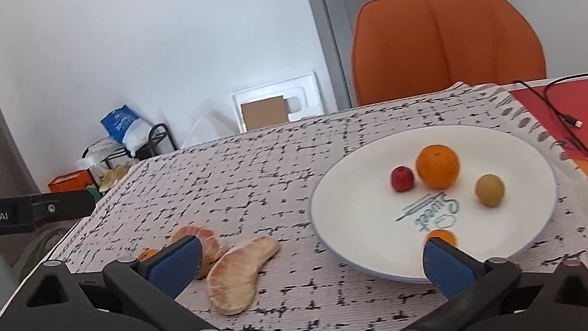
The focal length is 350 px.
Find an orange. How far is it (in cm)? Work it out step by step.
Location: (438, 164)
Endpoints: (437, 144), (437, 189)
Size in the image = 189 - 144 = 45 px
Real size ≈ 3.9 cm
Distance = focal length · real size / size in the image = 350 · 3.9 / 45 = 30.3 cm
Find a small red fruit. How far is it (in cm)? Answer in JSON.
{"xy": [402, 177], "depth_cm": 30.8}
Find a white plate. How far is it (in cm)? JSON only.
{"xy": [376, 227], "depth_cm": 28.4}
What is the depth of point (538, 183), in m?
0.227
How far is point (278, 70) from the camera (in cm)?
172.2
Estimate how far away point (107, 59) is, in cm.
177.4
